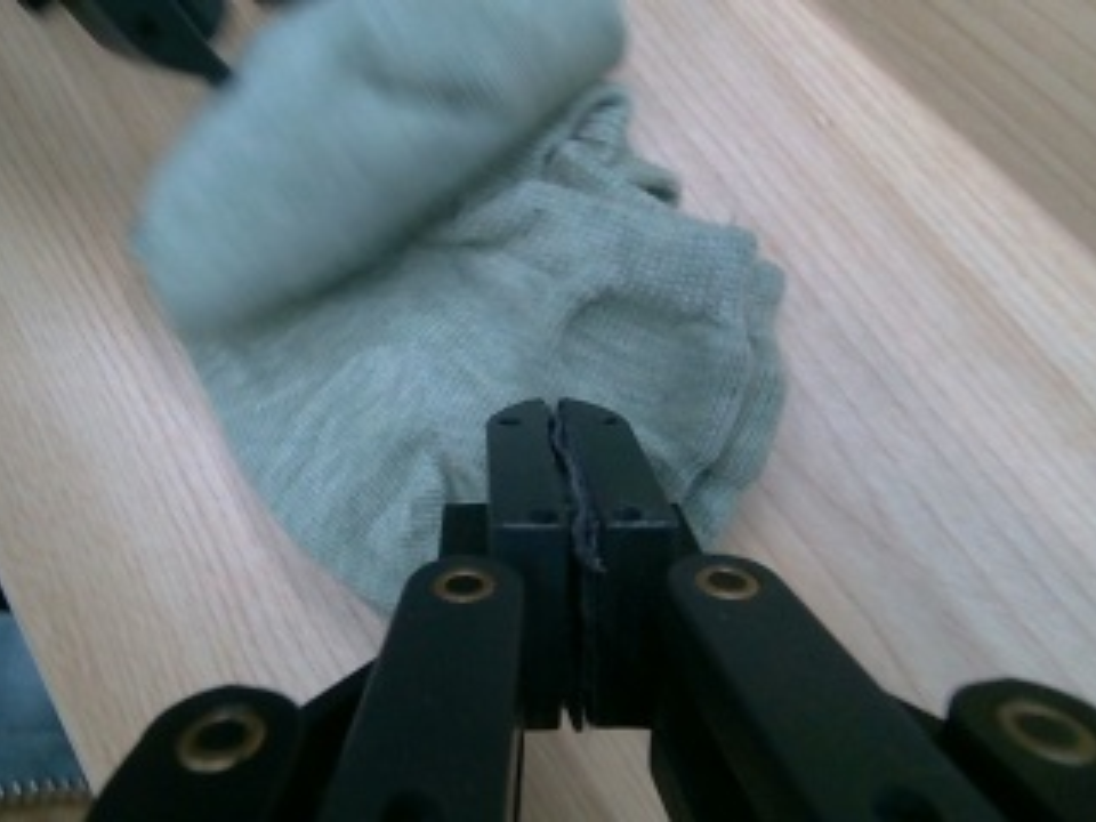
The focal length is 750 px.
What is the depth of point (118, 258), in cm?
13.6
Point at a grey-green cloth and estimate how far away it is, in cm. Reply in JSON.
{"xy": [426, 258], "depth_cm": 11.1}
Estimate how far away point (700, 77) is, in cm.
13.3
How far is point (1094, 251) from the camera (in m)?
0.118
